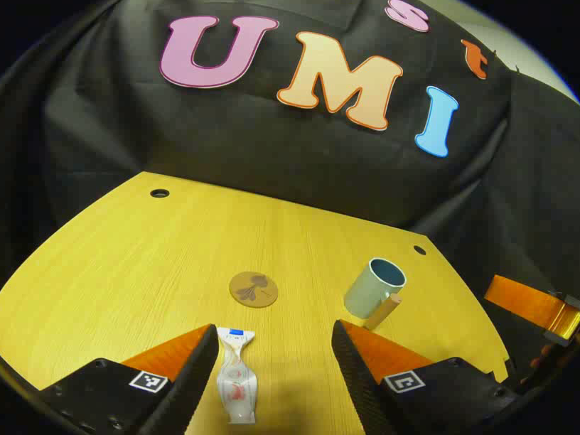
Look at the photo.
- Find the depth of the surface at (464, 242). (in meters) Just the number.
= 0.780
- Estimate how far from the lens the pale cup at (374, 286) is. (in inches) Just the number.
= 12.7
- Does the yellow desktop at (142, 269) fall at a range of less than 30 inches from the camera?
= Yes
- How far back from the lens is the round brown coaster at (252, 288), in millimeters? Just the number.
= 362
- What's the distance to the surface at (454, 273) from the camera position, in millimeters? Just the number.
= 612
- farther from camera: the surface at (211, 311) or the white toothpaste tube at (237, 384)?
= surface at (211, 311)
